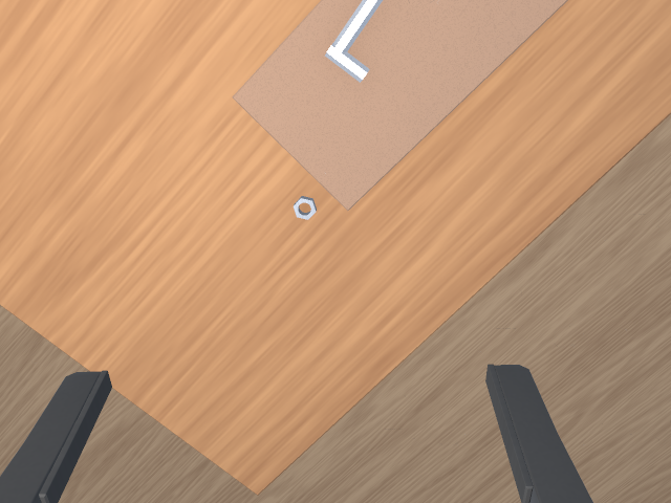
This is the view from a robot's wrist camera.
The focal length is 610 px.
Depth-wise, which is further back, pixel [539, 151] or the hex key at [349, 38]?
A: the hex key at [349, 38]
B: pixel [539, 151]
B
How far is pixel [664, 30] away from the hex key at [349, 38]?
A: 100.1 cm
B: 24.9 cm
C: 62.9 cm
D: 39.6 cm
B
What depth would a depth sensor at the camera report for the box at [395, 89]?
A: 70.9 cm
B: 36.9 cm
B
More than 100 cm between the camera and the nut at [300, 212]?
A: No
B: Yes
A
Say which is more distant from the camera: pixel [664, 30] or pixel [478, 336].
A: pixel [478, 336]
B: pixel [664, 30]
A
